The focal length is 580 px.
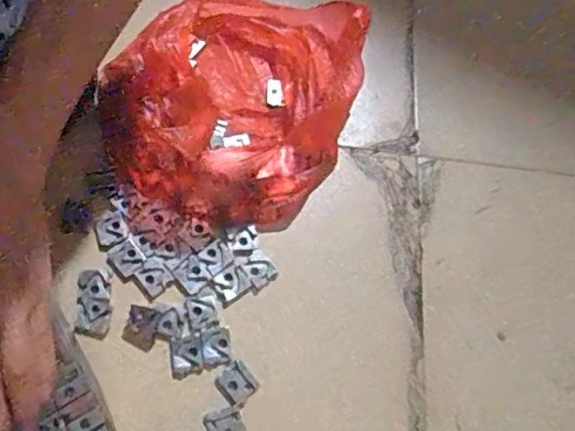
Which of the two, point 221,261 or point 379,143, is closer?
point 221,261

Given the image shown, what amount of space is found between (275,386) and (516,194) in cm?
26.6

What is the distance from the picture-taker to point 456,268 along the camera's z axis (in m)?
0.522

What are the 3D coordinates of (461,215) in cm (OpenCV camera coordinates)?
(14.5, -0.3, 53.7)

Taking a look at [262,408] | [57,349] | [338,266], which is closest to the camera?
[57,349]

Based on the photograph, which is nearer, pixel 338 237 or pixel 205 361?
pixel 205 361

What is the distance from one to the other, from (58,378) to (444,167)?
1.191ft

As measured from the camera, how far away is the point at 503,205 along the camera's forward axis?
1.777ft

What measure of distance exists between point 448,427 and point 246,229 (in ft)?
0.690

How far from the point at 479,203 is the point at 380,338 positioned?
148 mm

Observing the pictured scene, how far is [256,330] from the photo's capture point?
1.565 ft

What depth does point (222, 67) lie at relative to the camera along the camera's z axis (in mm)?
539

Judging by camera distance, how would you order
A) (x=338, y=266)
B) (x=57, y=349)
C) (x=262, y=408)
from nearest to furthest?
(x=57, y=349) < (x=262, y=408) < (x=338, y=266)

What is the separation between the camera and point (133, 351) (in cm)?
45.9

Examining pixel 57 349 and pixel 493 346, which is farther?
pixel 493 346

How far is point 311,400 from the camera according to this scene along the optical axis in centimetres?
47.3

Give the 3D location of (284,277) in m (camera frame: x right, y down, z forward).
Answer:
(-0.006, 0.048, 0.494)

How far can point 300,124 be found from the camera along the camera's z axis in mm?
513

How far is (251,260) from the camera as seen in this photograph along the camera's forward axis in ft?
1.612

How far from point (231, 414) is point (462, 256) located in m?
0.228

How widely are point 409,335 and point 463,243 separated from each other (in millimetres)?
91

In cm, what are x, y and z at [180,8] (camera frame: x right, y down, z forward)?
(-9.5, -18.2, 48.5)

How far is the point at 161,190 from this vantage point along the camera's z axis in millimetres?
490
